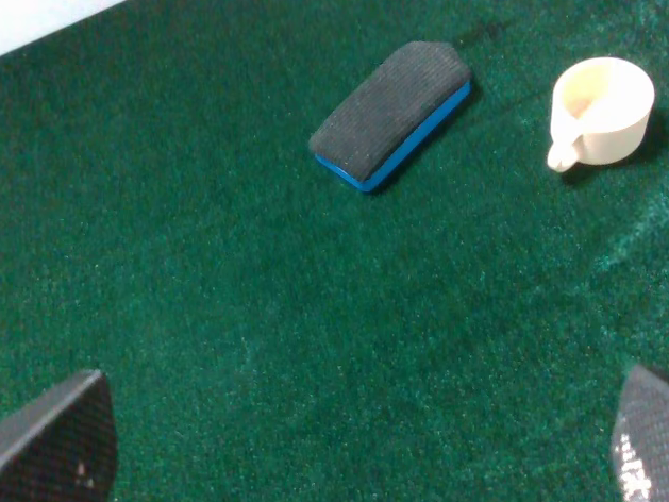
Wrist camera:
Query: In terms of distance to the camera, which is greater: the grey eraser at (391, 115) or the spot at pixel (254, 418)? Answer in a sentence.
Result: That's the grey eraser at (391, 115).
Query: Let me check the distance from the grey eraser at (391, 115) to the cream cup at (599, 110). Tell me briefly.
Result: Around 12.4 centimeters, point to point.
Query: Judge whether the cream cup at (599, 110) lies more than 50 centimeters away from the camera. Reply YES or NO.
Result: NO.
